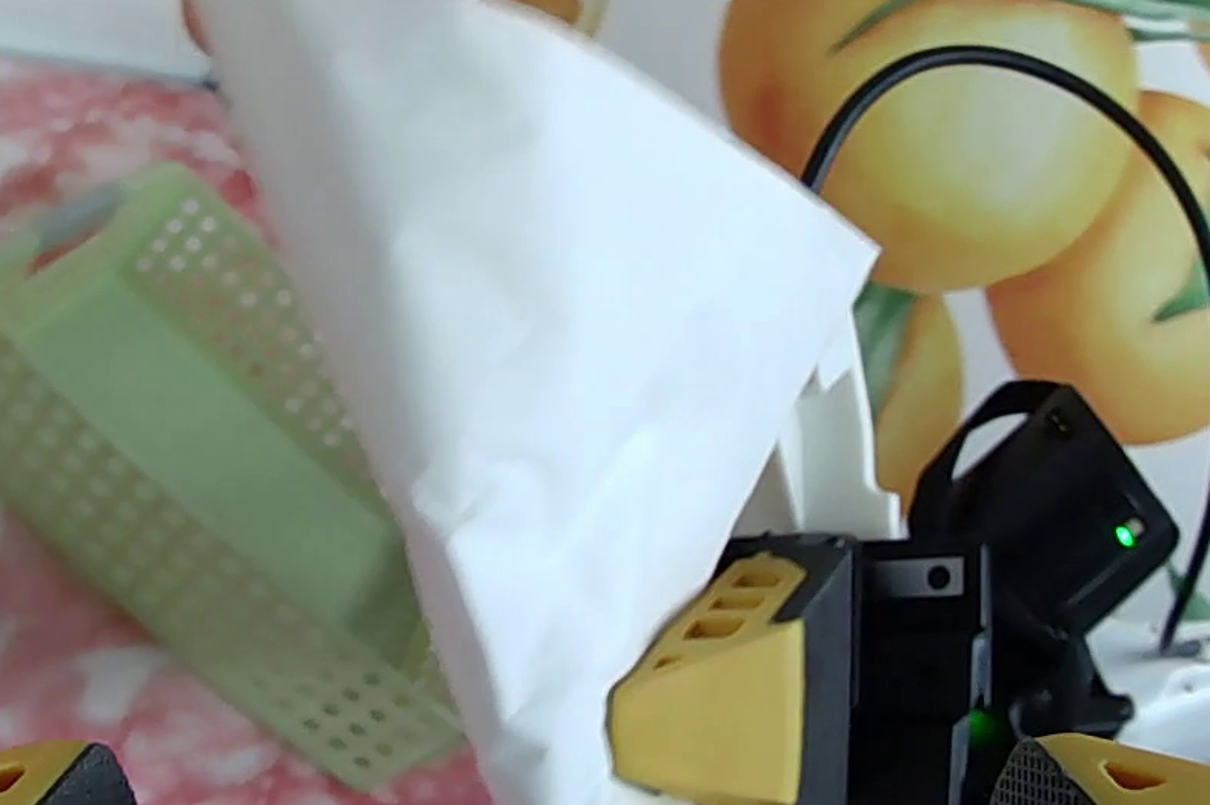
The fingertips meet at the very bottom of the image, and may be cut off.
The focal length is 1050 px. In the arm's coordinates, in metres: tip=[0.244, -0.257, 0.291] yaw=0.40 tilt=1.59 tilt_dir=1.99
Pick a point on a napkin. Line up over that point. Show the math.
Napkin: at (574, 309)
Going straight down, the gripper lands: below the picture
Offset right in the picture: about -0.004 m
Offset up in the picture: about 0.066 m
Picture right, in the arm's axes = (cos(yaw), sin(yaw)) = (cos(0.40), sin(0.40)) = (0.921, 0.389)
Picture up, in the arm's axes = (-sin(yaw), cos(yaw)) = (-0.389, 0.921)
Move = offset right * picture right + offset up * picture up = -0.004 * (0.921, 0.389) + 0.066 * (-0.389, 0.921) = (-0.029, 0.059) m
New position = tip + move = (0.244, -0.257) + (-0.029, 0.059) = (0.215, -0.198) m
Length of the move = sqrt((-0.029)^2 + 0.059^2) = 0.066 m
Lined up to begin with (within 0.02 m)? 0.066 >= 0.02, so no
